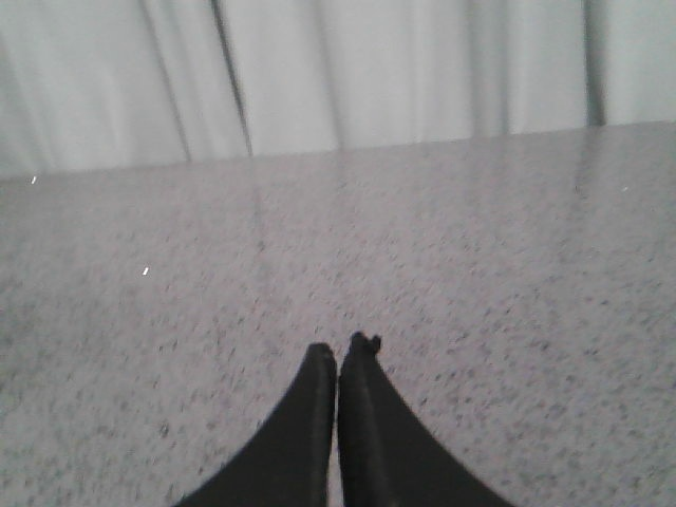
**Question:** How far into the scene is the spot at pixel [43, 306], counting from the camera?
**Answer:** 33.8 centimeters.

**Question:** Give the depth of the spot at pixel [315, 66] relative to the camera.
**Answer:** 56.7 centimeters.

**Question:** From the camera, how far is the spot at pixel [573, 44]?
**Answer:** 57.6 centimeters.

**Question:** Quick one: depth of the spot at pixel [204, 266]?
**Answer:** 37.1 centimeters.

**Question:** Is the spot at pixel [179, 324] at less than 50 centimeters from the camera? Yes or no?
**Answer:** Yes.

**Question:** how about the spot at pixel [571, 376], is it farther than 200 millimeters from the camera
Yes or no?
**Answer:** Yes.

